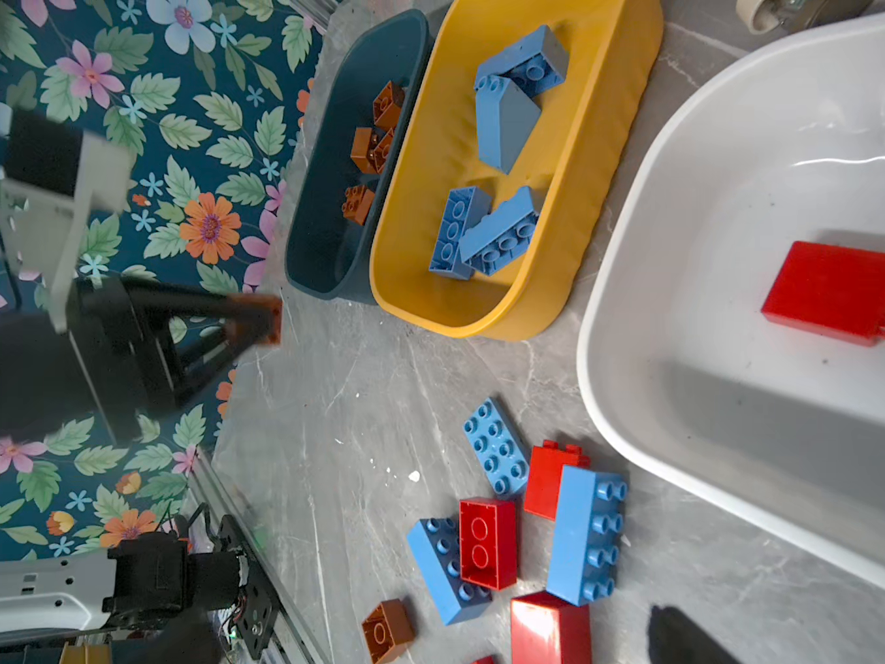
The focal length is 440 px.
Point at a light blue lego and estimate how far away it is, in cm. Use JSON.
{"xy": [588, 518], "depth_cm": 22.5}
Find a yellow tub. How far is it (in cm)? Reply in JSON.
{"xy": [505, 306], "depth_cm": 24.4}
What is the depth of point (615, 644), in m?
0.23
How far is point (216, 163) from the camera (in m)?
0.73
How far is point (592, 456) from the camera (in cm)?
26.2
